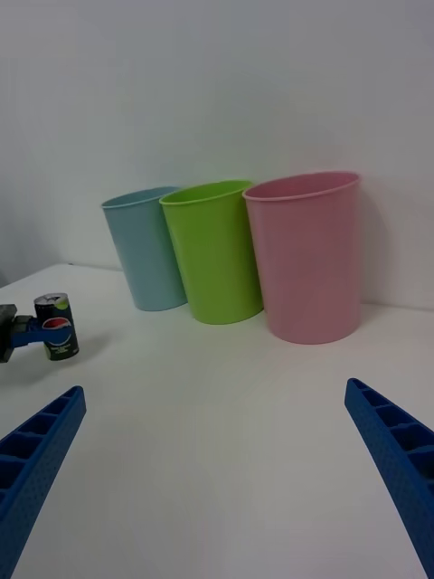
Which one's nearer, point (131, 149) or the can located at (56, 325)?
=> the can located at (56, 325)
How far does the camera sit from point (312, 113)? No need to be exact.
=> around 19 inches
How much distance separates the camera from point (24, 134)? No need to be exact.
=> around 36 inches
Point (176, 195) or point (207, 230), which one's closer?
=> point (207, 230)
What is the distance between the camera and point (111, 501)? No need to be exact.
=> around 13 inches
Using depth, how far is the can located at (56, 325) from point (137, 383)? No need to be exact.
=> around 7 inches
